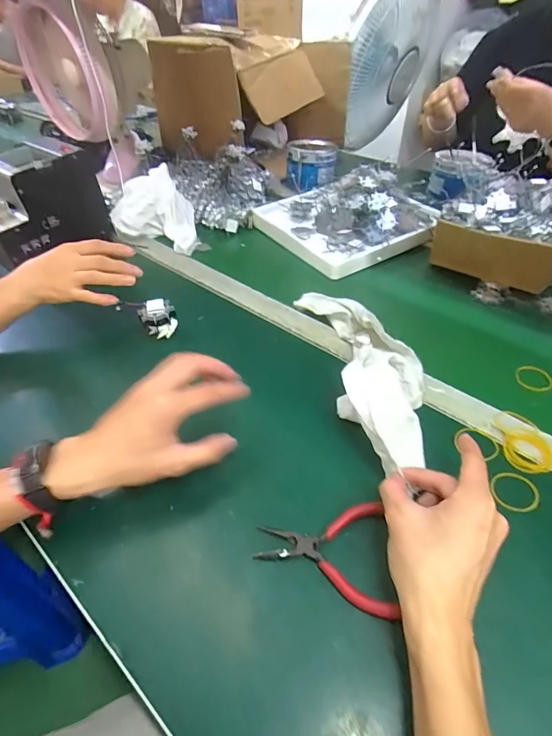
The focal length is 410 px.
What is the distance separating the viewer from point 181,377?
35.5 cm

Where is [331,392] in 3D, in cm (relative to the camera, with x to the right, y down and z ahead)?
(6.1, 2.7, 45.2)

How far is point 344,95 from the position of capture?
100.3cm

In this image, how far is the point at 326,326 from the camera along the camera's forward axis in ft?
1.795

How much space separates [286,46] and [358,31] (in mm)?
213

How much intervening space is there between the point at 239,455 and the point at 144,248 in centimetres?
44.9

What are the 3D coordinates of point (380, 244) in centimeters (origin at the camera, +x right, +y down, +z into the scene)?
(16.9, -20.1, 66.5)

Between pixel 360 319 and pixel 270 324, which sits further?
pixel 270 324

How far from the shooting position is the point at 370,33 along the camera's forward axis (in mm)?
1052

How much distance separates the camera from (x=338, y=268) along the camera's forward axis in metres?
0.631

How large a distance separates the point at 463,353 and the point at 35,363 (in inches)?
22.61

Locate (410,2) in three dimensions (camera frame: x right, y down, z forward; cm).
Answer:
(34.6, -94.3, 105.9)

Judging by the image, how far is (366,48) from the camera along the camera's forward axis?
3.551ft

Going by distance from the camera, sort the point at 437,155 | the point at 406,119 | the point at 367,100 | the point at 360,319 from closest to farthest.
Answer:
the point at 360,319
the point at 437,155
the point at 367,100
the point at 406,119

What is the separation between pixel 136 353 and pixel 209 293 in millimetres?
135

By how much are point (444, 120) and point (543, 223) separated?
0.464 metres

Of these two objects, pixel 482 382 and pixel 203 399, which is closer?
pixel 203 399

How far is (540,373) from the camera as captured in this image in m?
0.482

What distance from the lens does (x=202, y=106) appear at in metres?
1.032

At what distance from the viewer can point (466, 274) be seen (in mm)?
641

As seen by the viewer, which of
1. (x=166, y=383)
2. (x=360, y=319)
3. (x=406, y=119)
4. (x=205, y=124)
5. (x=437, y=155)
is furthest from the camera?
(x=406, y=119)

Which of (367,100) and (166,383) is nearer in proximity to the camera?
(166,383)

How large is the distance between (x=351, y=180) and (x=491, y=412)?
487 mm
